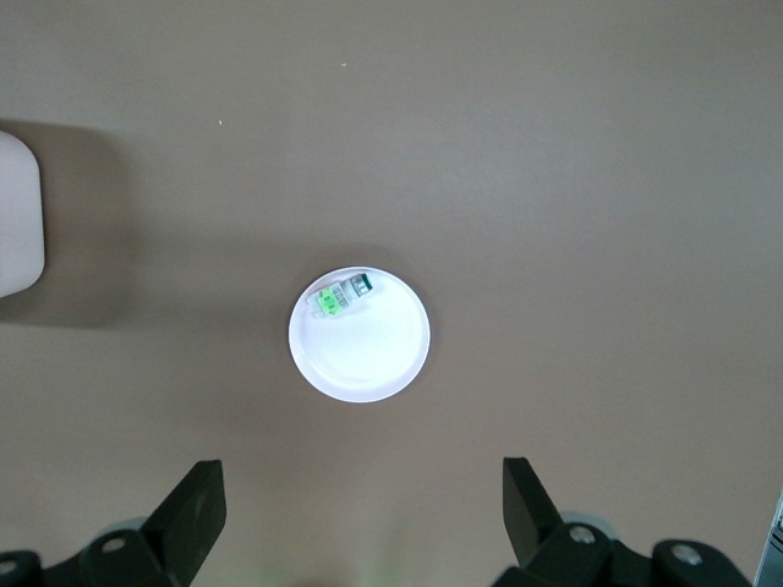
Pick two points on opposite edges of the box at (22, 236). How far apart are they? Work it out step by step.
Actual span ≈ 17.7 cm
Endpoints: (22, 142), (22, 290)
Apparent span = 290 − 142 = 148 px
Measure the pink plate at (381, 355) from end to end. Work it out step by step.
Actual span ≈ 18.6 cm
Endpoints: (310, 383), (408, 285)
Apparent span = √((408 − 310)² + (383 − 285)²) = 139 px
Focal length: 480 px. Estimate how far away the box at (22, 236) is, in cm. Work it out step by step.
Depth = focal length × actual span ÷ apparent span = 480 × 17.7 ÷ 148 = 57.4 cm
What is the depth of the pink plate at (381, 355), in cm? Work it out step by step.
Depth = focal length × actual span ÷ apparent span = 480 × 18.6 ÷ 139 = 64.2 cm
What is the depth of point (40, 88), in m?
0.57
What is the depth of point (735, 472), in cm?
69.1
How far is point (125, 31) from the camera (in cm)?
56.0
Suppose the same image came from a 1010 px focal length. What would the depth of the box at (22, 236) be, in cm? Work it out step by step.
Depth = focal length × actual span ÷ apparent span = 1010 × 17.7 ÷ 148 = 120.8 cm
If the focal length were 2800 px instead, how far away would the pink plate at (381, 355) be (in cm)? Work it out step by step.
Depth = focal length × actual span ÷ apparent span = 2800 × 18.6 ÷ 139 = 374.7 cm
